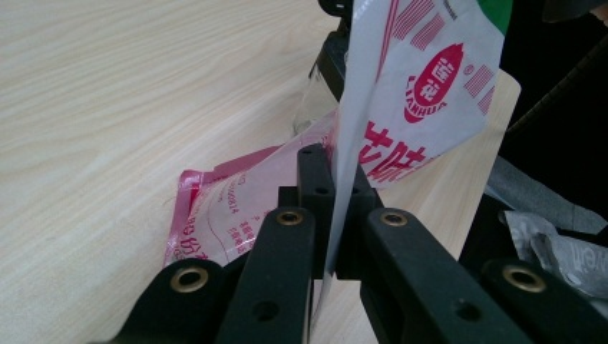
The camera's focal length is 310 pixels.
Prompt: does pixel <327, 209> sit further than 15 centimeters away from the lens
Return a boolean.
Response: false

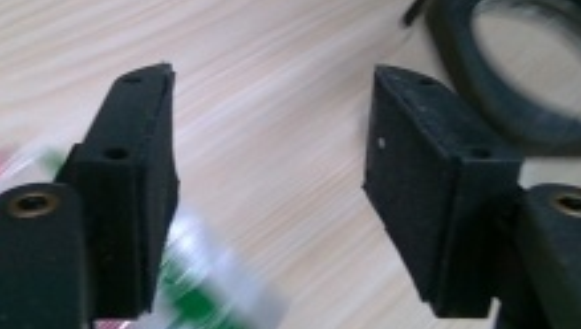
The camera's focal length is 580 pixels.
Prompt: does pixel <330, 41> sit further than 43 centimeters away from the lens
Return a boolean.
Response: false

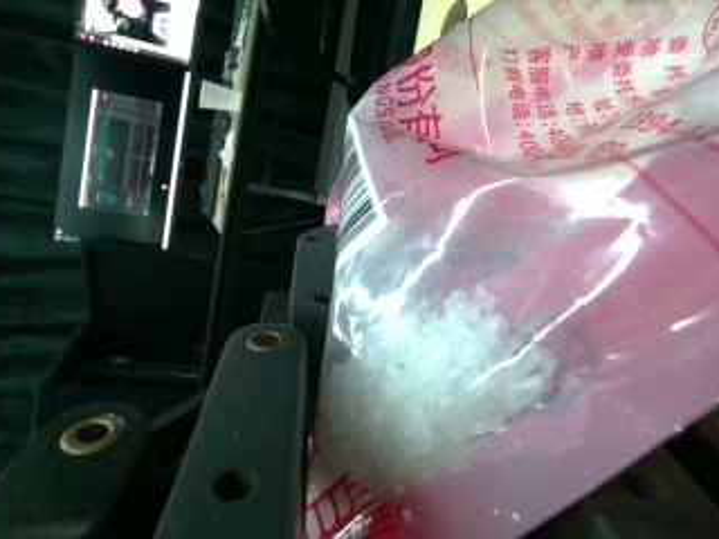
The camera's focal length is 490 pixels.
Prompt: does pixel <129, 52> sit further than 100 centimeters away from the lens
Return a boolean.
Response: true

